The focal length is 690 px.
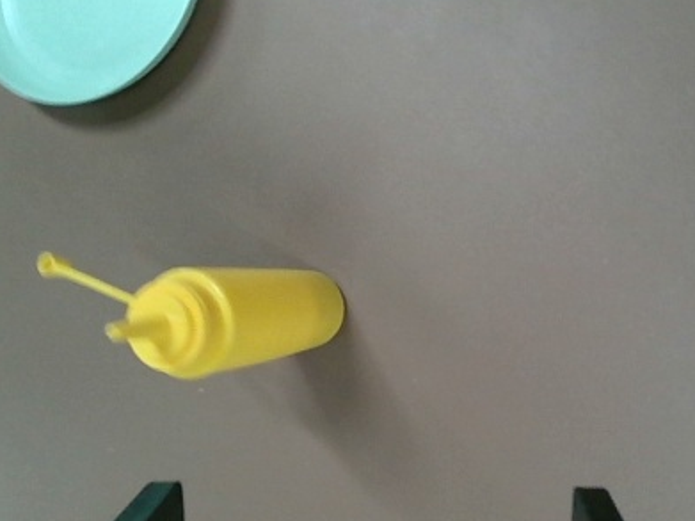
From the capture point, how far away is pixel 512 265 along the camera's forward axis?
388 mm

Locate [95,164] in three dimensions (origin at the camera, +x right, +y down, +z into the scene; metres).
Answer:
(-0.174, -0.067, 0.501)

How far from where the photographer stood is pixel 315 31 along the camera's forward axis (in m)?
0.441

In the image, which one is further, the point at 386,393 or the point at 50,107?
the point at 50,107

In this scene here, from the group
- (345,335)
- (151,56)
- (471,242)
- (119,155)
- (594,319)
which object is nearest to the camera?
(594,319)

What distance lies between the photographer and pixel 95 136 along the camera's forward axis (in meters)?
0.502

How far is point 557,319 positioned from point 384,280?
10.5 centimetres

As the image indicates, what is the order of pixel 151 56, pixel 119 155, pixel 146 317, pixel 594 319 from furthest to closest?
pixel 119 155
pixel 151 56
pixel 594 319
pixel 146 317

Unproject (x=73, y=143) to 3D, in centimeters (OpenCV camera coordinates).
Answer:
(-19.1, -8.3, 50.9)

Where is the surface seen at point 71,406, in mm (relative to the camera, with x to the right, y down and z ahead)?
(-189, 101, 502)

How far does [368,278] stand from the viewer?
42.2 centimetres

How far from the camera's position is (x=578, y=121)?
37.7 centimetres

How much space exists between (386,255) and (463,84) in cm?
11.2

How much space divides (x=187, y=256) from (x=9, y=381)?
0.171 metres

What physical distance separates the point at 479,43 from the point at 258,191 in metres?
0.166

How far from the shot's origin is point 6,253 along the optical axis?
528 mm

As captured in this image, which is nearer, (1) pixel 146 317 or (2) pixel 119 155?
(1) pixel 146 317

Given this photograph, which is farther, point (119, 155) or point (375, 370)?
point (119, 155)

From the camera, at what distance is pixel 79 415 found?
49.9 centimetres

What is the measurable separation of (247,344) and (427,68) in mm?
201

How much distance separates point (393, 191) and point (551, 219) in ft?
0.317

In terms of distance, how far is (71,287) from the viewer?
50.5cm

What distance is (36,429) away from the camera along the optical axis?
1.681ft
